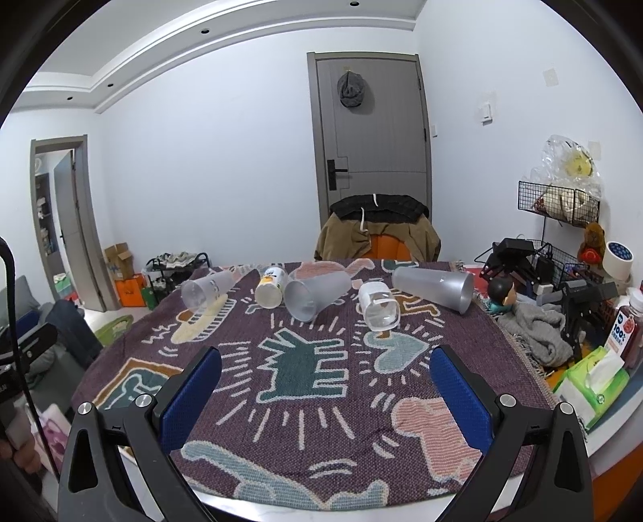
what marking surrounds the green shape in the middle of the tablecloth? Short pale lines radiate out around it like rays.
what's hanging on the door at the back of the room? It's a dark cap hanging near the top of the door.
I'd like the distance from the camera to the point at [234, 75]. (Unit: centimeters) around 140.4 centimetres
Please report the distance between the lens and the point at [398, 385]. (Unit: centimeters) around 31.0 centimetres
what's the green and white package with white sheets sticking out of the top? It's a pack of tissues.
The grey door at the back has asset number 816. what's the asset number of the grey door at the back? Asset number 816.
